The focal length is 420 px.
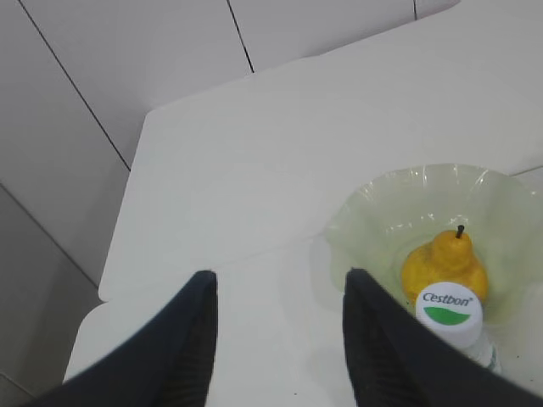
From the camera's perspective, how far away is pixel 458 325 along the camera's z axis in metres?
0.208

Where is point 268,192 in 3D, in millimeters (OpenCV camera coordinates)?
(-5, 4, 635)

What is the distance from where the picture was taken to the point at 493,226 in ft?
1.467

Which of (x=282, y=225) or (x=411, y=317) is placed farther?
(x=282, y=225)

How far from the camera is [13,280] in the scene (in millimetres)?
1060

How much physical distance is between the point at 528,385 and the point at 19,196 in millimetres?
1203

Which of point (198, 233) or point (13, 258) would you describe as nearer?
point (198, 233)

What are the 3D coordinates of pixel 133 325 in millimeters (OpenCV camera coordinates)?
(-168, 165, 511)

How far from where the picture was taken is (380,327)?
0.086m

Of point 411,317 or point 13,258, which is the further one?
point 13,258

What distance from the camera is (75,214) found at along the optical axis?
1.196 meters

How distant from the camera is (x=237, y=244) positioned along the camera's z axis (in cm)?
56.5

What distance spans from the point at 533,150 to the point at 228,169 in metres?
0.447

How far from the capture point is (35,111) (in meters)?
0.998

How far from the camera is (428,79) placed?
75.1 centimetres

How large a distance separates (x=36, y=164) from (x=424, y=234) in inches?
39.26

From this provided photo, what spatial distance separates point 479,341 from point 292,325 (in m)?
0.251

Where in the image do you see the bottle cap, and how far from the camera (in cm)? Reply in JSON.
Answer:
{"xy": [450, 309], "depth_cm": 21.3}
